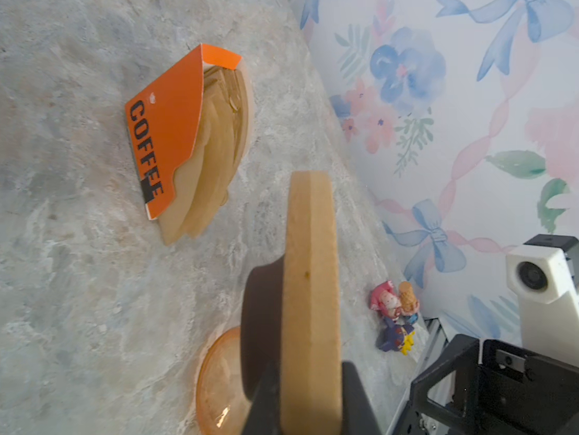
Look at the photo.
(1) What is the lateral distance, with direction, from the gripper tips to the orange label?
1: left by 13.2 cm
2: right by 13.2 cm
Solution: 1
(2) How far ahead of your fingertips is the orange label, counting only the way the gripper faces?
1: 24.9 cm
2: 43.8 cm
Solution: 1
